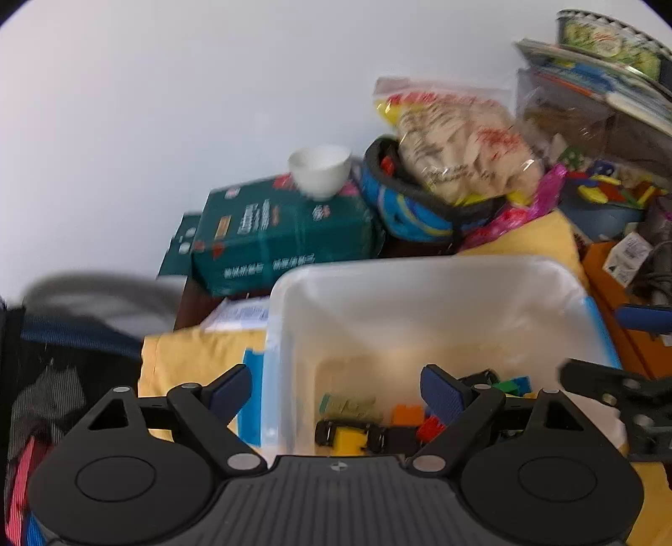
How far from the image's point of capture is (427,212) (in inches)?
16.37

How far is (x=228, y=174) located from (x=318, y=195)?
0.208 m

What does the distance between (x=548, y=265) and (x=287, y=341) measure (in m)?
0.243

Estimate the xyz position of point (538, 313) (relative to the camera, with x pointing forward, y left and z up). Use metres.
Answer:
(0.276, -0.212, -0.015)

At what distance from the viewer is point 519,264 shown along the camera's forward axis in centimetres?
24.6

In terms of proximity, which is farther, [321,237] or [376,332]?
[321,237]

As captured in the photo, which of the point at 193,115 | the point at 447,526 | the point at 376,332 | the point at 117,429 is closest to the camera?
the point at 447,526

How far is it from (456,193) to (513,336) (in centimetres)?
21.4

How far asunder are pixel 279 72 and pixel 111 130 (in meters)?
0.326

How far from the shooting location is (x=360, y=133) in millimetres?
513

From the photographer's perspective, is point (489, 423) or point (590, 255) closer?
point (489, 423)

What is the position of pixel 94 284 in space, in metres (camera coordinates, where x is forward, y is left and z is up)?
(0.644, 0.634, 0.038)

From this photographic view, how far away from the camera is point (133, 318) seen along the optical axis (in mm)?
756

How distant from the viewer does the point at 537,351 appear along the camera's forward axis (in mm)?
287

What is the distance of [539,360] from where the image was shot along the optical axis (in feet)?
0.924

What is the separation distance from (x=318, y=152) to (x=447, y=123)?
0.693ft

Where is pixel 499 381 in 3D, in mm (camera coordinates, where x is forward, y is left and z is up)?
(309, -184, -94)

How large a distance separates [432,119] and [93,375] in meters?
0.868

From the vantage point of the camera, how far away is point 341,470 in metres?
0.059

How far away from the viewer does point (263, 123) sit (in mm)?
474

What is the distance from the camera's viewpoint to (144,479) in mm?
47

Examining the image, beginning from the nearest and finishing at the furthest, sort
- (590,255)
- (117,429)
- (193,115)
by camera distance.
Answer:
(117,429) < (590,255) < (193,115)

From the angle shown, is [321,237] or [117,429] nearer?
[117,429]
